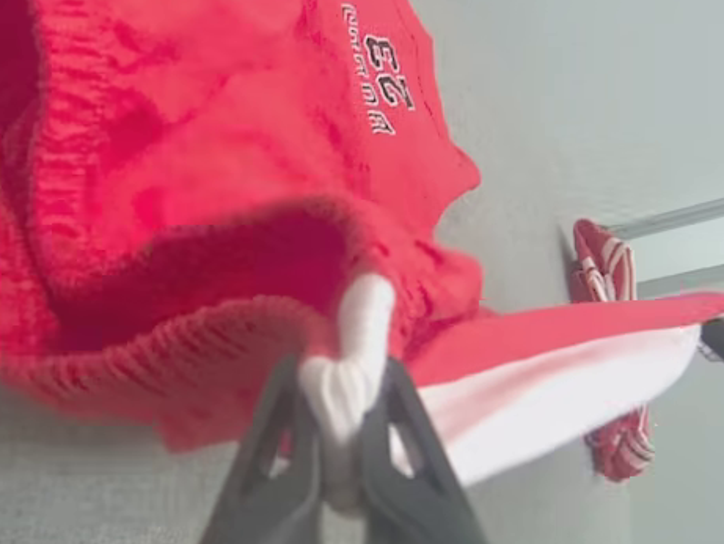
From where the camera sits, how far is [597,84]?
107.3 centimetres

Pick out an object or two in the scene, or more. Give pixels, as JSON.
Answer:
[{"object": "garment", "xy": [165, 113]}]

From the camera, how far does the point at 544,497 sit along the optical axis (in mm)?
493

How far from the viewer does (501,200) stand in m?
0.599

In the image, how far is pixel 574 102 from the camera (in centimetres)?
109.1

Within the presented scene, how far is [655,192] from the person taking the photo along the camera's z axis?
1.045 metres

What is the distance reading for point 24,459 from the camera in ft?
0.583

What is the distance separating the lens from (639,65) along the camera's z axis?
1.043 metres
